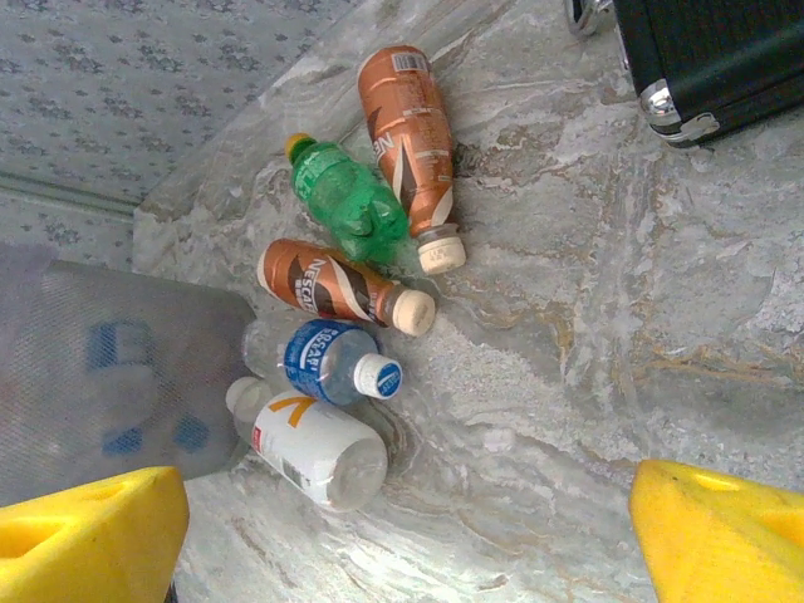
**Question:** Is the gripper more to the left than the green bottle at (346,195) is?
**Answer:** no

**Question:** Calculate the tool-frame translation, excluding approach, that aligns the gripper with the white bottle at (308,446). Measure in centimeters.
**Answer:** 6.9 centimeters to the left / 17.5 centimeters down

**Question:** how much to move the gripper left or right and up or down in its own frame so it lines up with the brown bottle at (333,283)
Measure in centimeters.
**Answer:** 5.4 centimeters to the left / 7.7 centimeters down

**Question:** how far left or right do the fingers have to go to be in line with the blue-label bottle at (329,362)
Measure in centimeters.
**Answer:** 5.5 centimeters to the left

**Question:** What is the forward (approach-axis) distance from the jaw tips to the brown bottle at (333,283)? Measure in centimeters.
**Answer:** around 28.1 centimeters

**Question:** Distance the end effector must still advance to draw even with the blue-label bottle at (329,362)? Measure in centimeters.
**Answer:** around 23.9 centimeters

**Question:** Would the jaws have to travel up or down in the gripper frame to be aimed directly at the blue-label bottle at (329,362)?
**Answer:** down

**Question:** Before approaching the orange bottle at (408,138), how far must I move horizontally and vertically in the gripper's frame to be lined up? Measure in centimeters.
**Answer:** 0.4 centimeters to the right / 2.9 centimeters up

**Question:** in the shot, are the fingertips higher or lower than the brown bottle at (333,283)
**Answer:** lower

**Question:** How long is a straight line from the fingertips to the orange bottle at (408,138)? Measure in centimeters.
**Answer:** around 28.9 centimeters

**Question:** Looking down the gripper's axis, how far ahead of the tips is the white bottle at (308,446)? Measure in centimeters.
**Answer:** around 20.8 centimeters

